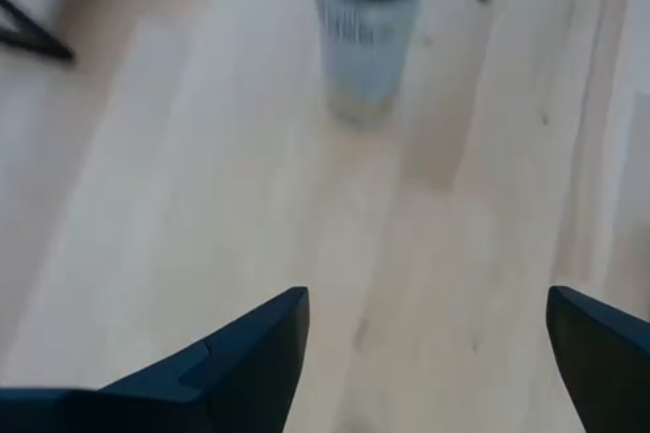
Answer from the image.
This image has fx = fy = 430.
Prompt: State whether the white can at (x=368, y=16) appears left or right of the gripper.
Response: To bring the tool in line with the white can at (x=368, y=16), nudge it left.

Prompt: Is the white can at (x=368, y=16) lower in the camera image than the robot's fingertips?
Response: No.

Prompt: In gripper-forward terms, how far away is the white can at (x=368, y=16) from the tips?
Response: Looking down the gripper's axis, the fingertips are behind the white can at (x=368, y=16) by 0.149 meters.

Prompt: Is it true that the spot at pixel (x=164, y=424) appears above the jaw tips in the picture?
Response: No.

